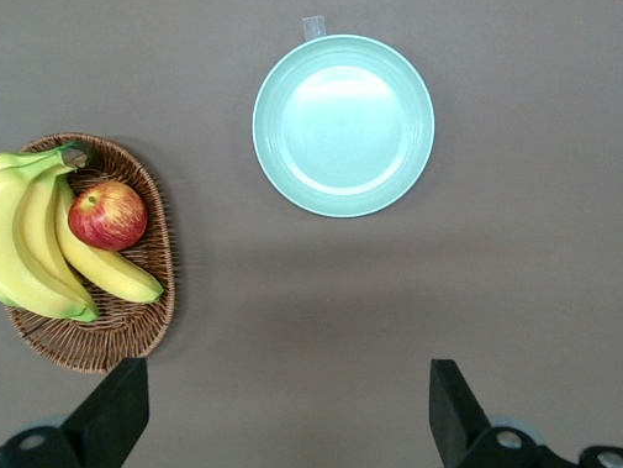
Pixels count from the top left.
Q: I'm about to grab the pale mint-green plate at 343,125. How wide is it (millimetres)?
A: Probably around 199 mm.
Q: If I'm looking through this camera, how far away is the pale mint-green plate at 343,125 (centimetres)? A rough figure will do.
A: Depth: 54 cm.
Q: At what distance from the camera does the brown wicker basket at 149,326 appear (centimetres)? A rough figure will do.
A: 56 cm from the camera.
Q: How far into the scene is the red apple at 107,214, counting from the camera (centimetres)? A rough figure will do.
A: Around 50 cm.
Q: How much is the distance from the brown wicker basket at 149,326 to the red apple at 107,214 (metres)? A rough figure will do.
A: Somewhere around 0.15 m.
